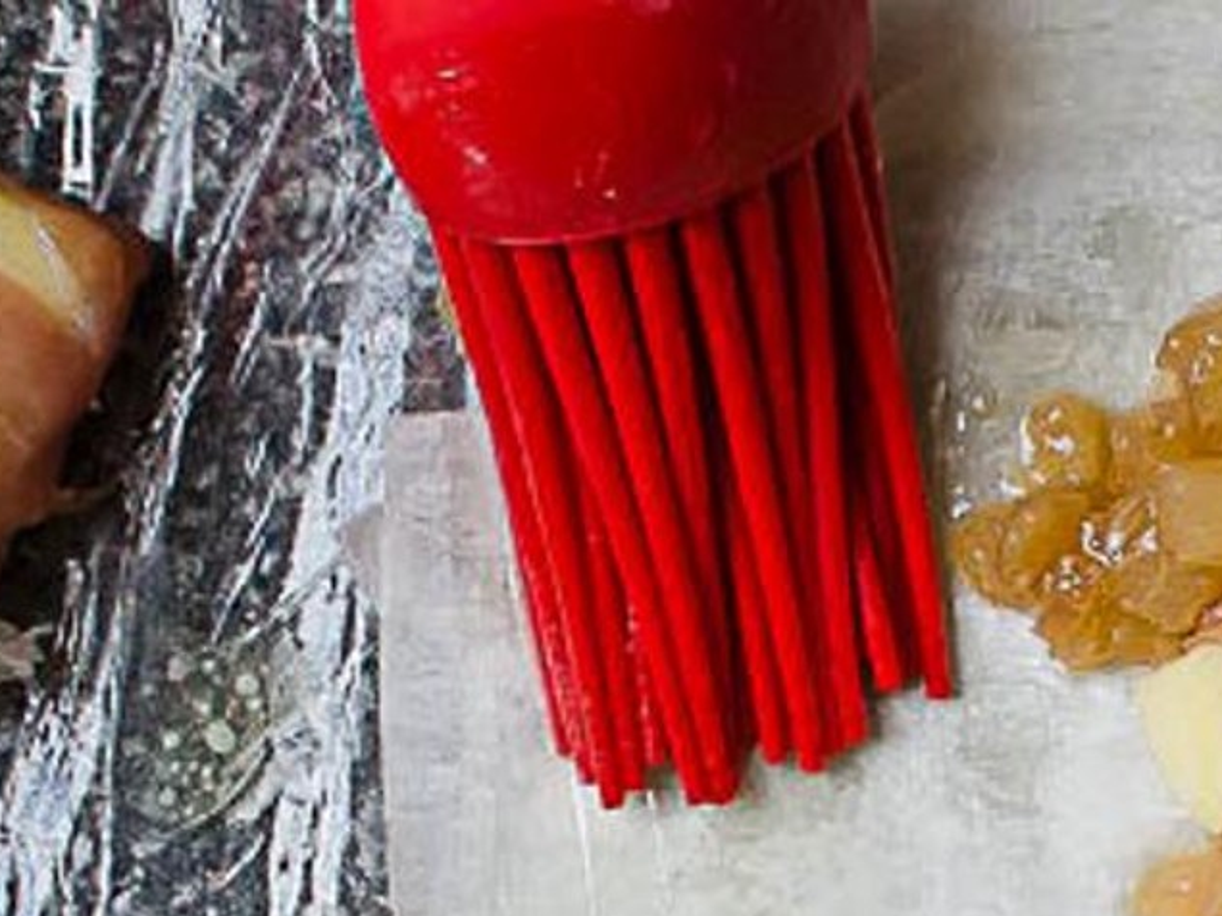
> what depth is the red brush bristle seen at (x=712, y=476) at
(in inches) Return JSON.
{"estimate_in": 15}
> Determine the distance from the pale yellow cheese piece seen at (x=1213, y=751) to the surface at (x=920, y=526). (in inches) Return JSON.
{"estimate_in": 1}
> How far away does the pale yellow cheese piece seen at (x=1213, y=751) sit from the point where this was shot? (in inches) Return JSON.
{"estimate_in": 16}
